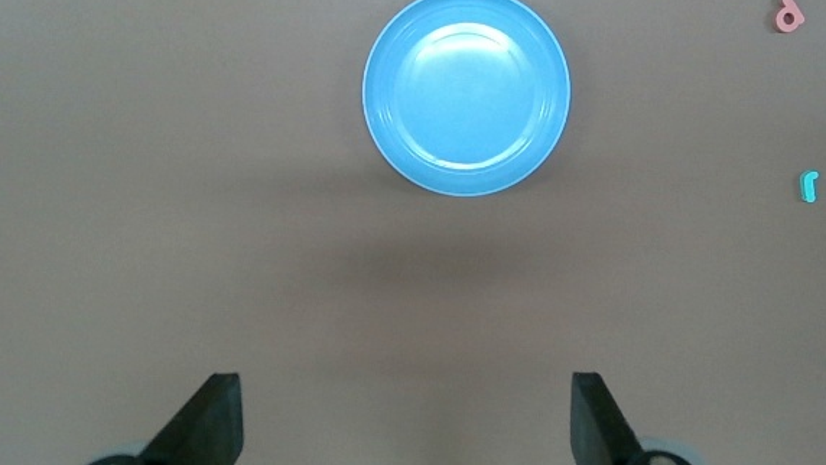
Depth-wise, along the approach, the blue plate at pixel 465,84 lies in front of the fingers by 393 mm.
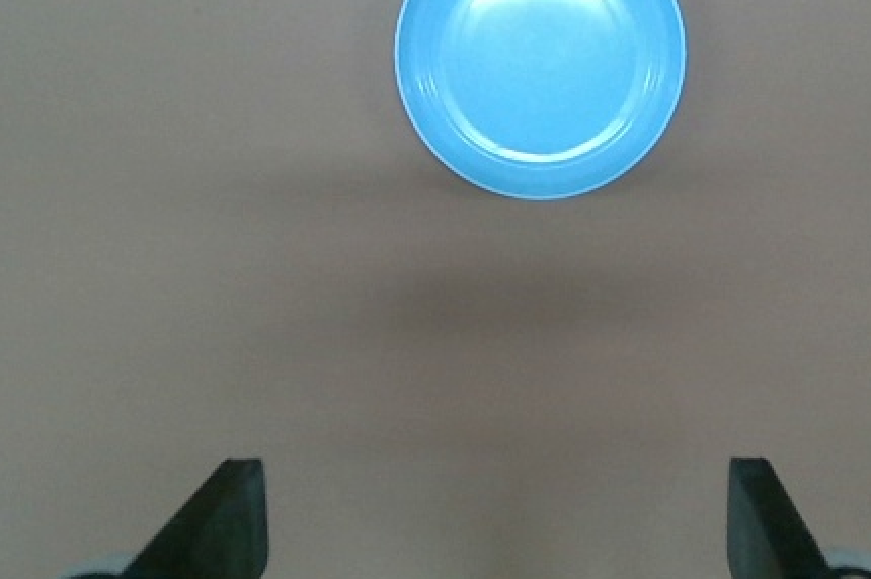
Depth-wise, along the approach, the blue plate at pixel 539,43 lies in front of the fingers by 395 mm.
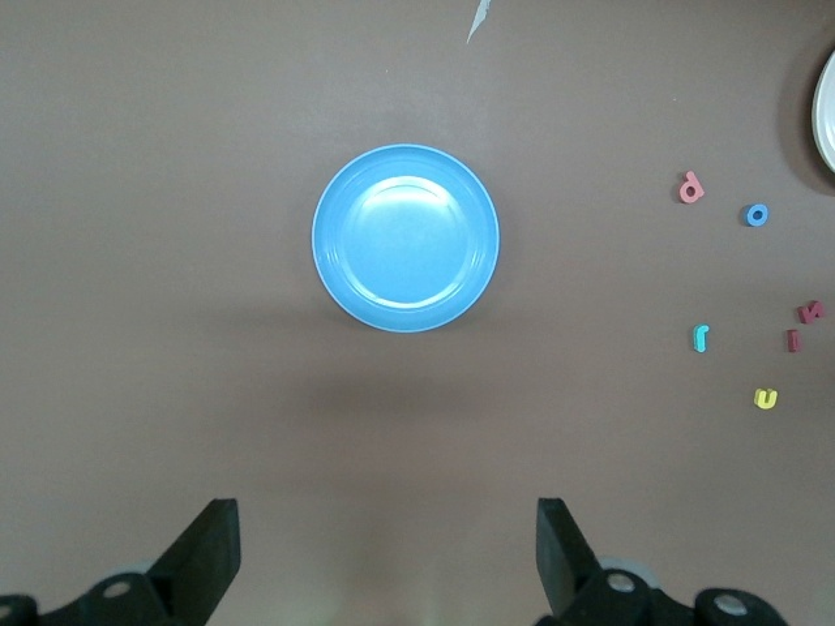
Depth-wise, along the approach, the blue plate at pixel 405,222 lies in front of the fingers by 394 mm.
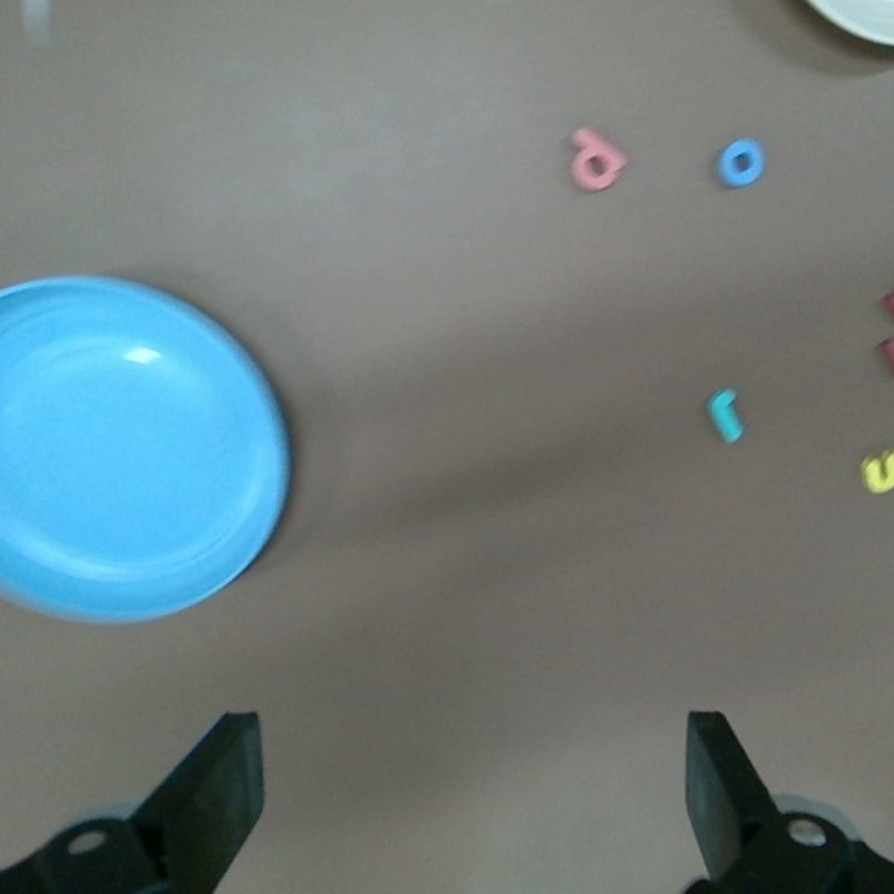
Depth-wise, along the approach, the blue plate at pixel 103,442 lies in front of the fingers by 255 mm.
